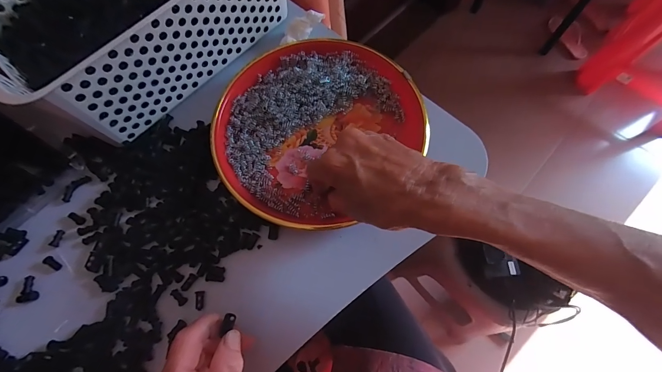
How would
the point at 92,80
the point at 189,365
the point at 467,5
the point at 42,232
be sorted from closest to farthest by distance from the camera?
the point at 189,365, the point at 92,80, the point at 42,232, the point at 467,5

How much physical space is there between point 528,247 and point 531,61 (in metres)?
1.658

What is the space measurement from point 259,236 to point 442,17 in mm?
1548

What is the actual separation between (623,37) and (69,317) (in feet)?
5.644

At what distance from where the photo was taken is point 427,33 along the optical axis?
149.3 cm

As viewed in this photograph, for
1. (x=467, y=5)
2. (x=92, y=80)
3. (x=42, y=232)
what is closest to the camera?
(x=92, y=80)

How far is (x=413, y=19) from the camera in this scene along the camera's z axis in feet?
4.688

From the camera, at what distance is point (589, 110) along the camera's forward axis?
131.4cm

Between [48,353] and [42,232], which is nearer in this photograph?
[48,353]

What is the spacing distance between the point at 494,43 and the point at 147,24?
1.683 m

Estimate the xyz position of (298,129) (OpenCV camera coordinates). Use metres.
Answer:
(-0.036, -0.062, 0.340)

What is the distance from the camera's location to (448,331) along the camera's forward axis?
91.2cm

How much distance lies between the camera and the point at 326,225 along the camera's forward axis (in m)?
0.305

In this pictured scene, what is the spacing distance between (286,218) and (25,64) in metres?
0.315

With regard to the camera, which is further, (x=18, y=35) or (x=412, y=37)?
(x=412, y=37)

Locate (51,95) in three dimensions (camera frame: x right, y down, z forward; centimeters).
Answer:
(-21.8, -7.1, 24.0)

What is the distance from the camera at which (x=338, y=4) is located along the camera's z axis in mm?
595

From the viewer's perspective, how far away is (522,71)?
1.525 m

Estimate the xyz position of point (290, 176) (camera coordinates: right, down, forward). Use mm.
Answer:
(-42, -10, 324)

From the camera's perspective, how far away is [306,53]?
14.18 inches

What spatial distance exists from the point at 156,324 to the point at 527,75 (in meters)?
1.805

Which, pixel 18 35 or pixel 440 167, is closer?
pixel 440 167

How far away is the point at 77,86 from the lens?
0.253 m
